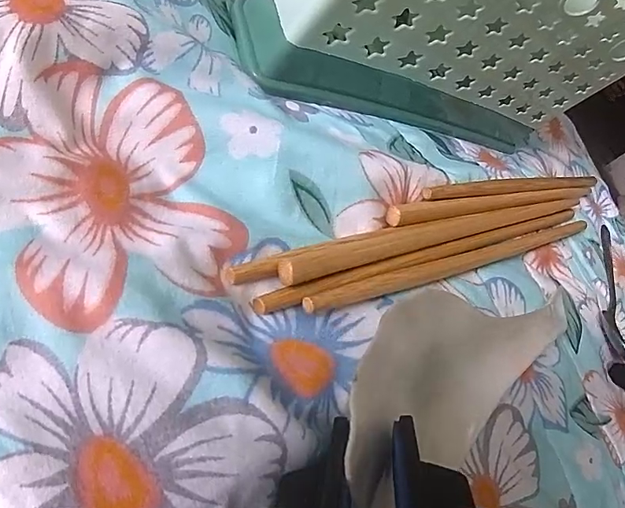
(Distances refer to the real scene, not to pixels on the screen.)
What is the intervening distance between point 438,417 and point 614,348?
0.17 metres

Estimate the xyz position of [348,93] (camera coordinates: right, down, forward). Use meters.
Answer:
(0.013, -0.065, 0.188)

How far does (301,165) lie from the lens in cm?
15.0

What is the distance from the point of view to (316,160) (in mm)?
153

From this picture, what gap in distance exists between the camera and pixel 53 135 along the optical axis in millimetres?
105

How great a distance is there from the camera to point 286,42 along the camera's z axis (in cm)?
16.0

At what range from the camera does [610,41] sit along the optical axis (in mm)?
184

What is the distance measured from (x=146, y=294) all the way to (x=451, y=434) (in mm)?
92

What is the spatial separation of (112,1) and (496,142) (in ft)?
0.71

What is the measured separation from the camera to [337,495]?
0.08 m

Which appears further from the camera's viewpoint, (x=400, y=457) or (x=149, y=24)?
(x=149, y=24)

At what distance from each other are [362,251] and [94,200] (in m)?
0.08

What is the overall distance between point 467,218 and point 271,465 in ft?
0.42

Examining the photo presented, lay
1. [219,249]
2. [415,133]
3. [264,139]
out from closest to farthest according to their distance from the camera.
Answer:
[219,249], [264,139], [415,133]

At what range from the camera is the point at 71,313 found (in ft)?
0.29

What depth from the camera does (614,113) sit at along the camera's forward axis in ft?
12.07

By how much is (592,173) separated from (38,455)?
0.40m

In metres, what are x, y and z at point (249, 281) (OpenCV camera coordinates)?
(-0.016, 0.007, 0.121)

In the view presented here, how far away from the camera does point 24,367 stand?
7.9cm

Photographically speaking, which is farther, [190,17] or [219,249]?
[190,17]

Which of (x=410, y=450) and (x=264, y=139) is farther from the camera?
(x=264, y=139)

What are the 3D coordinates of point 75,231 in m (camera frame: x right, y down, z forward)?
(-0.053, -0.006, 0.100)

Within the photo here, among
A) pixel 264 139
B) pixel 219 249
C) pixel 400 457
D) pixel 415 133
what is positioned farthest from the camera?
pixel 415 133
